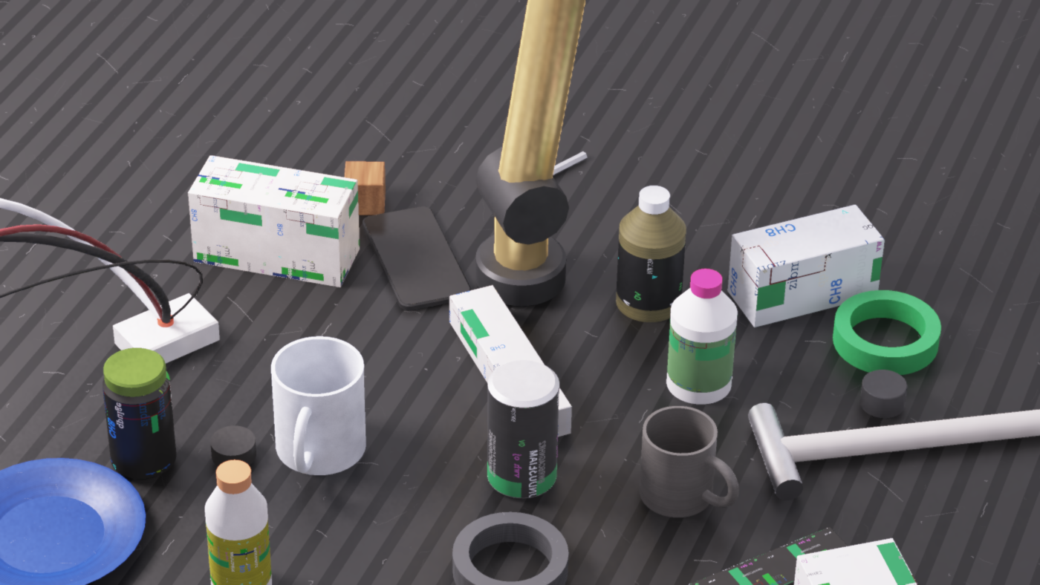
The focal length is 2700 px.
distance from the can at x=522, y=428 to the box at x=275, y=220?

Approximately 42 cm

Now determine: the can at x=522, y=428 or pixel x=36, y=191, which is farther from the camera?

Pixel x=36, y=191

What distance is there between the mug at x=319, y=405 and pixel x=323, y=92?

Approximately 64 cm

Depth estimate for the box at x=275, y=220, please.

Approximately 275 cm

